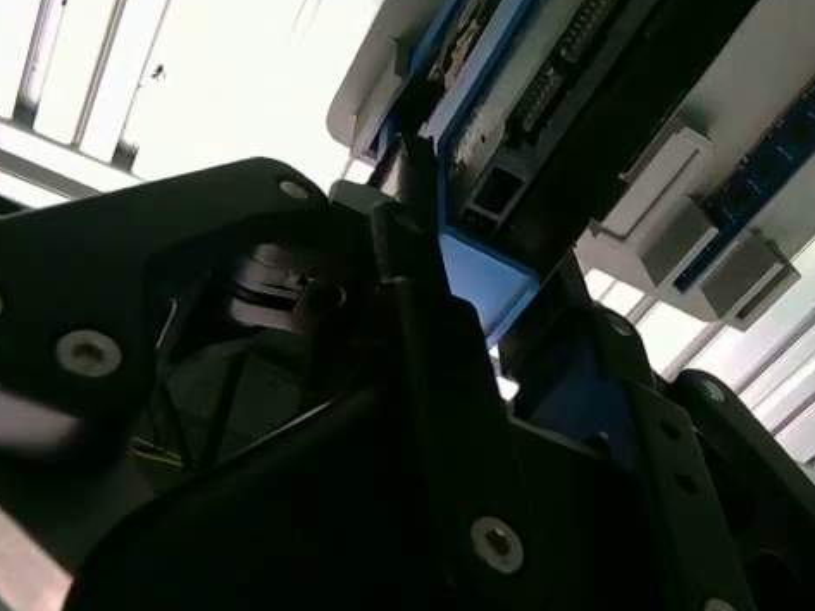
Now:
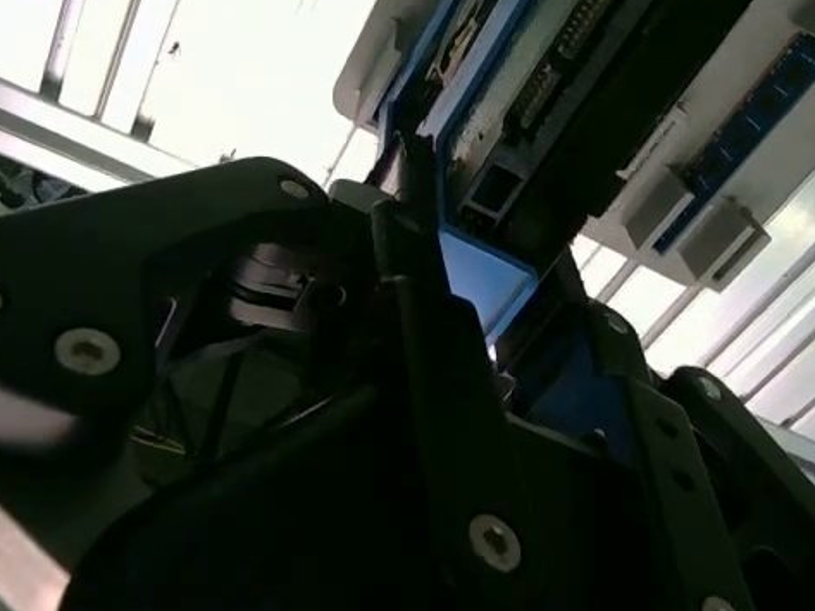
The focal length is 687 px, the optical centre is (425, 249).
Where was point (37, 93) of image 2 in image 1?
[9, 120]
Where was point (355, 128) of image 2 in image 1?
[352, 159]
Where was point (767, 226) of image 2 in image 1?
[796, 260]
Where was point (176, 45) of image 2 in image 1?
[160, 68]
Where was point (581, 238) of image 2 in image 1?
[596, 271]
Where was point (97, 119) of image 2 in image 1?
[75, 147]
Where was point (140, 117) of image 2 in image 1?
[122, 144]
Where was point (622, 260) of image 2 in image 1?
[640, 295]
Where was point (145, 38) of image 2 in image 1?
[126, 61]
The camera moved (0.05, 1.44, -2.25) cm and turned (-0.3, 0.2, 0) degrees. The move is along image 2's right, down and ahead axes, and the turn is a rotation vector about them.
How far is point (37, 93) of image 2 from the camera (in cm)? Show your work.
In image 1: (9, 120)
Lens distortion: small
Without the rotation = (9, 120) rotated by (0.3, -0.2, 0) degrees = (5, 116)
Parallax in x = 5 - 37 = -32 px
Pixels from centre = 5 - 425 = -420 px
Depth = (focal length * move right - pixels from centre * move ahead) / parallax = (687 * 0.05 - (-420) * (-2.25)) / (-32) = (34.35 - 945) / (-32) = -910.65 / (-32) = 28.5 cm
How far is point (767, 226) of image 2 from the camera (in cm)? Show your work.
In image 1: (796, 260)
Lens distortion: small
Without the rotation = (796, 260) rotated by (0.3, -0.2, 0) degrees = (793, 256)
Parallax in y = 256 - 226 = 30 px
Pixels from centre = 256 - 249 = 7 px
Depth = (focal length * move down - pixels from centre * move ahead) / parallax = (687 * 1.44 - 7 * (-2.25)) / 30 = (989.28 - (-15.75)) / 30 = 1005.03 / 30 = 33.5 cm
